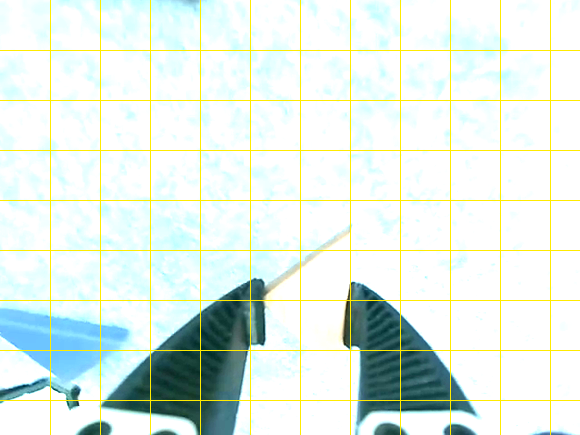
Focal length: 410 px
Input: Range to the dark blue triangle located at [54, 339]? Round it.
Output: As far as I can tell, the dark blue triangle located at [54, 339] is 18 centimeters from the camera.
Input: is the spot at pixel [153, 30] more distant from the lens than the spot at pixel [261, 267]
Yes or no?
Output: no
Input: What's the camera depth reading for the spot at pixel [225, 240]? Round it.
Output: The distance from the camera to the spot at pixel [225, 240] comes out to 16 centimeters.
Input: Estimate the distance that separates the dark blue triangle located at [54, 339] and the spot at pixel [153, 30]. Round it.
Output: Taking depth into account, the dark blue triangle located at [54, 339] and the spot at pixel [153, 30] are 14 centimeters apart.
